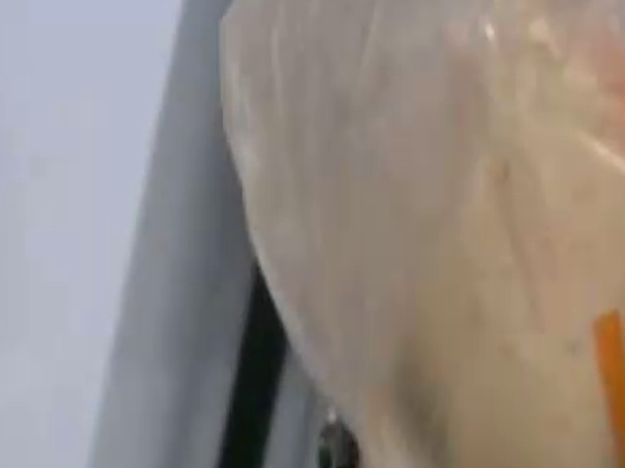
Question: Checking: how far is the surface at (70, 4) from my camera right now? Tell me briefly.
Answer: Relative to the camera, the surface at (70, 4) sits at a depth of 31.4 in.

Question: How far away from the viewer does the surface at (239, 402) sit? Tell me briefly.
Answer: The surface at (239, 402) lies at roughly 33.0 in from the camera.

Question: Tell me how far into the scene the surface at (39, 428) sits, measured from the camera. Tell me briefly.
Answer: Looking through the camera, the surface at (39, 428) is about 29.9 in away.

